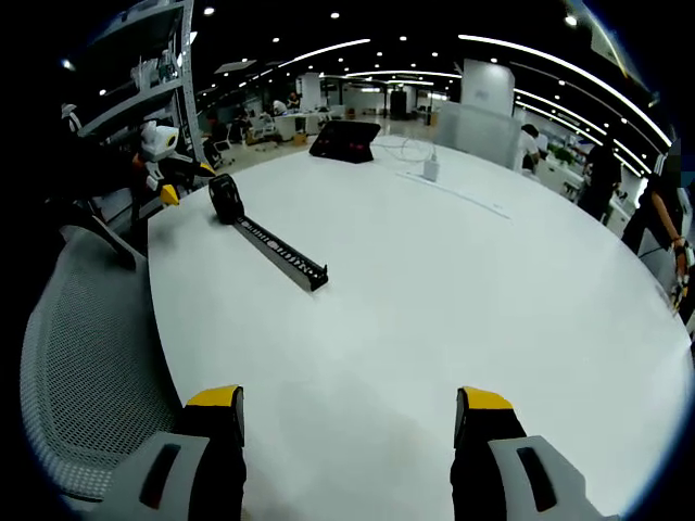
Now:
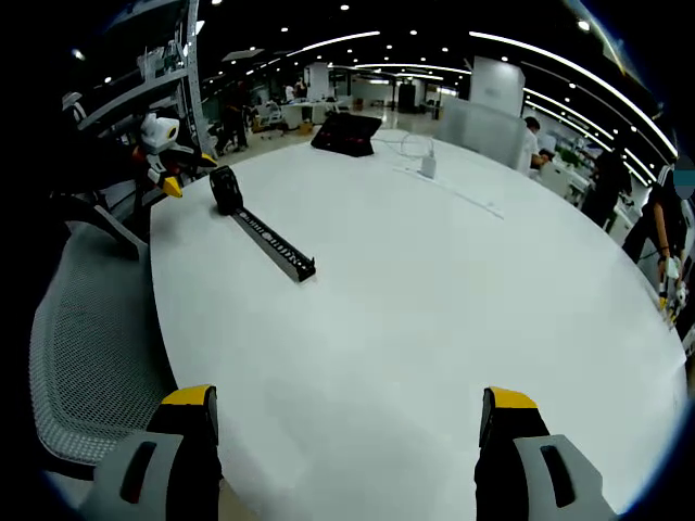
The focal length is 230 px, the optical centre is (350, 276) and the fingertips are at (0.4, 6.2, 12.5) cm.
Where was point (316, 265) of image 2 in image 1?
[328, 273]
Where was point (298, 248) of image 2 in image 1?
[307, 256]
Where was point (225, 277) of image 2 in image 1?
[229, 287]
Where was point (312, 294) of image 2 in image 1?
[322, 302]
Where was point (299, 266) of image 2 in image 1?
[310, 274]
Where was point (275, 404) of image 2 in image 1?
[283, 410]
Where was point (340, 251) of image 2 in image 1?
[347, 255]
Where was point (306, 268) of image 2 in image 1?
[318, 276]
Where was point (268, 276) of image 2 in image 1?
[276, 285]
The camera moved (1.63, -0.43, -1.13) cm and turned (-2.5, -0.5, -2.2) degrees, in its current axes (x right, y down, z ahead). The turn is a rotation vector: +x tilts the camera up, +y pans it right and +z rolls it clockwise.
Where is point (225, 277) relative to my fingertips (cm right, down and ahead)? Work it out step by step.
Same point in image 1: (229, 287)
Lens distortion: too large to triangulate
Estimated depth ≈ 27.0 cm
Right of the camera ≈ -16.3 cm
Down from the camera ≈ 0.1 cm
From the fingertips = (right, down, depth) − fingertips = (-16.3, 0.1, 27.0) − (0.4, 6.2, 12.5) = (-16.7, -6.1, 14.5) cm
Between the fingers? no
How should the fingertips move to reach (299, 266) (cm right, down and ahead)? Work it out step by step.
Same point in image 1: (310, 274)
Lens distortion: small
Corrected for the turn = (310, 274) rotated by (2.5, 0.5, 2.2) degrees = (312, 262)
Parallax in x = 312 − 299 = 13 px
Pixels from centre = 312 − 350 = -38 px
Depth = (focal length × move right − pixels from centre × move ahead) / parallax = (230 × 1.63 − (-38) × (-1.13)) / 13 = (374.9 − 42.94) / 13 = 331.96 / 13 = 25.5 cm
Right of the camera = (x − centre x) × depth / focal length = (299 − 350) × 25.5 / 230 = -5.7 cm
Down from the camera = (y − centre y) × depth / focal length = (266 − 276) × 25.5 / 230 = -1.1 cm
From the fingertips = (right, down, depth) − fingertips = (-5.7, -1.1, 25.5) − (0.4, 6.2, 12.5) = (-6.1, -7.3, 13.0) cm
Between the fingers? no
